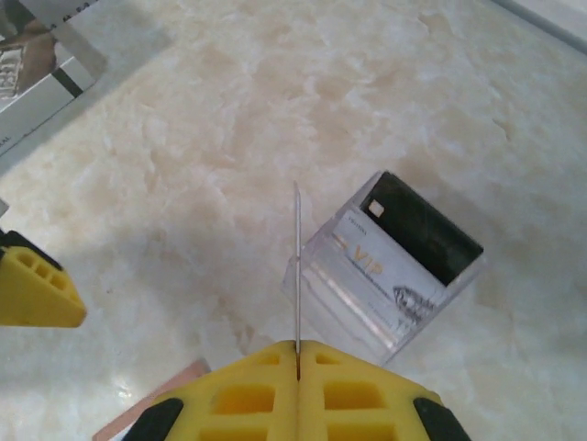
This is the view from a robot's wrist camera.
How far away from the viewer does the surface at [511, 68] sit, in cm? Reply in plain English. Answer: Roughly 37.2 cm.
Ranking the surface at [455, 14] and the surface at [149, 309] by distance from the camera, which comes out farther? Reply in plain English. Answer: The surface at [455, 14] is more distant.
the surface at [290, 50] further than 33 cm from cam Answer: yes
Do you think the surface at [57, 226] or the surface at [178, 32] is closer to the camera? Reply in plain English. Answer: The surface at [57, 226], it seems.
